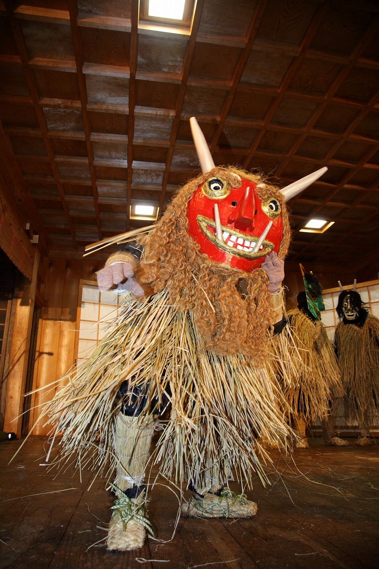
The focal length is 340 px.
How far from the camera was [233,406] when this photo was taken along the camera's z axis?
1.01m

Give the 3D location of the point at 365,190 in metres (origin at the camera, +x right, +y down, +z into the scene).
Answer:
(1.56, -0.83, 2.99)

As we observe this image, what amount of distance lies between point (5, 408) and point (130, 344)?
2.46 m

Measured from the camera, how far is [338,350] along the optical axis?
2658 millimetres

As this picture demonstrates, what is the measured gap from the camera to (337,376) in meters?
2.38

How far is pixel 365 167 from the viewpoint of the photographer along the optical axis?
272 cm

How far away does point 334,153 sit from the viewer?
101 inches

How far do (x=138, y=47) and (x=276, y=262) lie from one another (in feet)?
4.91

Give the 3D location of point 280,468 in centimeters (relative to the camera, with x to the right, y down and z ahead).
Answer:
(44, 89, 162)

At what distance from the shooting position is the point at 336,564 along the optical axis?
0.67m

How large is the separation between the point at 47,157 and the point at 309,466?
8.76 feet

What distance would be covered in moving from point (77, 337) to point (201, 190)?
2.52 m

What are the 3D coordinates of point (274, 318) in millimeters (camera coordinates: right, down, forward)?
(287, 116, 1138)

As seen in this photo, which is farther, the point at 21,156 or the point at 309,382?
the point at 21,156

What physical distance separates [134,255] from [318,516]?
948mm

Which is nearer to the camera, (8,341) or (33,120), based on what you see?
(33,120)

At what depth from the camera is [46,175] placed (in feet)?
9.26

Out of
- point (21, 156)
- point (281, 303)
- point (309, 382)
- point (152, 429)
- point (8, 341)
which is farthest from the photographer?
point (8, 341)

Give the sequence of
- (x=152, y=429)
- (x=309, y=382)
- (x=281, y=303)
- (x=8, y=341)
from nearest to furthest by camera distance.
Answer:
(x=152, y=429) < (x=281, y=303) < (x=309, y=382) < (x=8, y=341)

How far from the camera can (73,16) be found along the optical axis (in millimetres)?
1586

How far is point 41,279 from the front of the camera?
3.56m

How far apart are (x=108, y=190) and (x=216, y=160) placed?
991 mm

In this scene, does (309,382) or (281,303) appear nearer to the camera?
(281,303)
